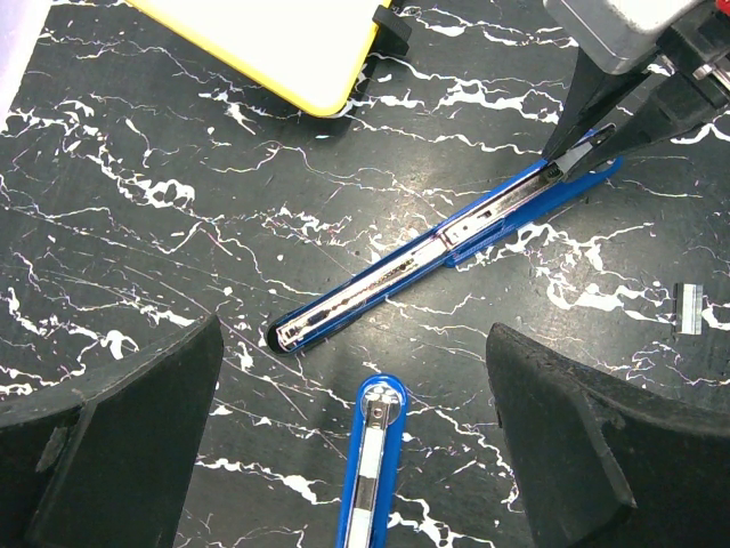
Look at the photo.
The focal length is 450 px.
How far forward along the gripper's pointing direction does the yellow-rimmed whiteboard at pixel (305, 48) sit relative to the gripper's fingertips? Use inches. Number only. 9.7
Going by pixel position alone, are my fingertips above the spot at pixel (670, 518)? yes
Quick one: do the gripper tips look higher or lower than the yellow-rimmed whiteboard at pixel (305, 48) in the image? lower
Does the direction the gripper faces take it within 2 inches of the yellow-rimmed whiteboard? yes
